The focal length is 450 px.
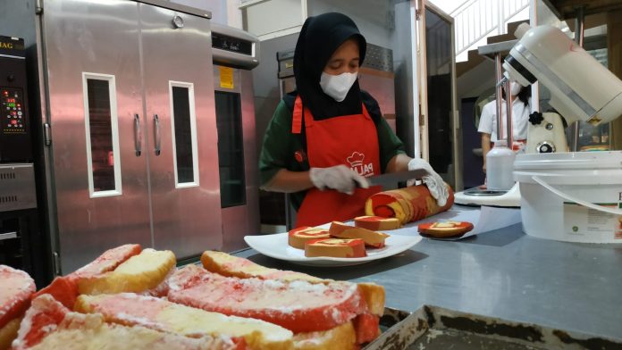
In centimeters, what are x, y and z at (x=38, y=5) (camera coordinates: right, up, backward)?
(-152, 95, -251)

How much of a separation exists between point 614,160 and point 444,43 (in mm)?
4719

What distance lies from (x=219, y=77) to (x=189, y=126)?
58 centimetres

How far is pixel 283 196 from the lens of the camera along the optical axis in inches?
159

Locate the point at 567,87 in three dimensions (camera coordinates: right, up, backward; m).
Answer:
(0.91, 0.31, -1.59)

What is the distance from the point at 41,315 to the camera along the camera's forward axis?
542mm

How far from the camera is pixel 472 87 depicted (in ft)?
25.1

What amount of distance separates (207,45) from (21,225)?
1.75 metres

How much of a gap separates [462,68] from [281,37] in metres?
4.25

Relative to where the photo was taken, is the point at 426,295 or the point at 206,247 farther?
the point at 206,247

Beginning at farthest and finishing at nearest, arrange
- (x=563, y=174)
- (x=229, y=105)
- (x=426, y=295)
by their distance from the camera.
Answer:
(x=229, y=105) > (x=563, y=174) > (x=426, y=295)

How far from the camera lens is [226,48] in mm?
3658

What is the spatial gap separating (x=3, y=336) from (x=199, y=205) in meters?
2.82

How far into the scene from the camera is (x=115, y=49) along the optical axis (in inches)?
112

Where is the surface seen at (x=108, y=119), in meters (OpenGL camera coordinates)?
(-1.27, 0.35, -2.81)

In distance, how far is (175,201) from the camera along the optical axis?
3156 mm

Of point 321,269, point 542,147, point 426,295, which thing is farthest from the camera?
point 542,147

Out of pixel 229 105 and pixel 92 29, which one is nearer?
pixel 92 29

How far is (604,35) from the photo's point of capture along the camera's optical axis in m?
2.75

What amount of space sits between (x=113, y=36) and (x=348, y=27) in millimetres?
1631

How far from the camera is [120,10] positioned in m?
2.85

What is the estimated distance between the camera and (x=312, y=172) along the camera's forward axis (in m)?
2.01

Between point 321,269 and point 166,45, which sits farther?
point 166,45
